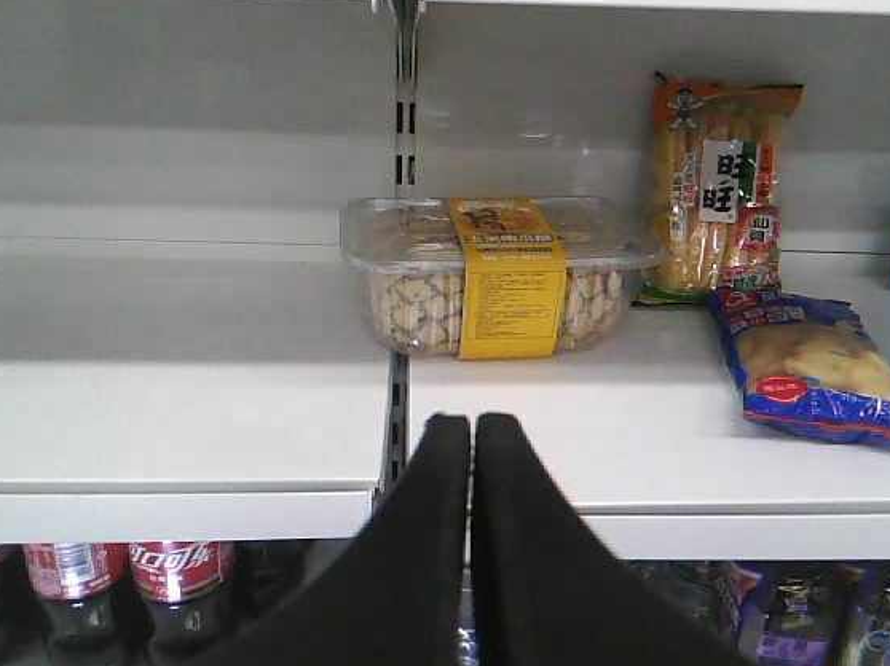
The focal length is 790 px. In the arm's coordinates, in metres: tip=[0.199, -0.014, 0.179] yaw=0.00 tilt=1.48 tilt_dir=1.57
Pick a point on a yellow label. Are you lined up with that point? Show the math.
Yellow label: at (515, 263)
Spot straight below the gripper: below the image
Offset right in the image ≈ 0.041 m
Offset up in the image ≈ 0.398 m
Image right, in the arm's axes = (cos(yaw), sin(yaw)) = (cos(0.00), sin(0.00)) = (1.000, 0.000)
Image up, in the arm's axes = (-sin(yaw), cos(yaw)) = (0.000, 1.000)
Move = offset right × image right + offset up × image up = 0.041 × (1.000, 0.000) + 0.398 × (0.000, 1.000) = (0.041, 0.398) m
New position = tip + move = (0.199, -0.014) + (0.041, 0.398) = (0.240, 0.384) m
Distance to move = √(0.041² + 0.398²) = 0.400 m
Lined up (within 0.02 m)? 0.400 ≥ 0.02, so no
